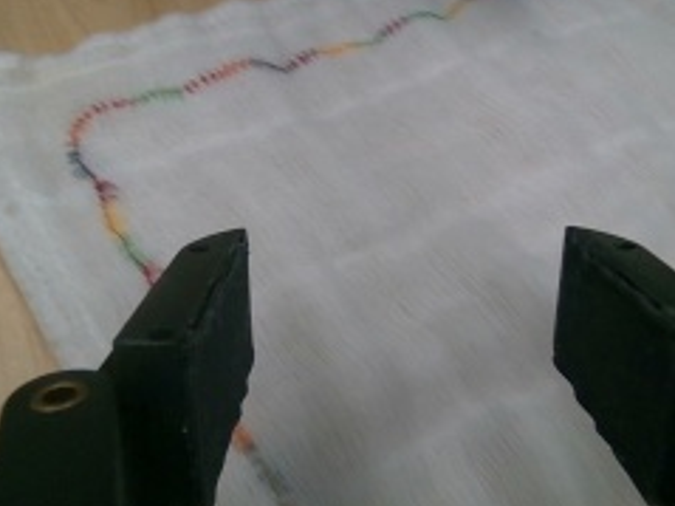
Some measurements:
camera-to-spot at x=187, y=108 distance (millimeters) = 180
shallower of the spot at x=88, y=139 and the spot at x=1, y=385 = spot at x=1, y=385
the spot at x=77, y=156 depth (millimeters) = 170
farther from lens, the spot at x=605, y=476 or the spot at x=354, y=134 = spot at x=354, y=134
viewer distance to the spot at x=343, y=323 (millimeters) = 154
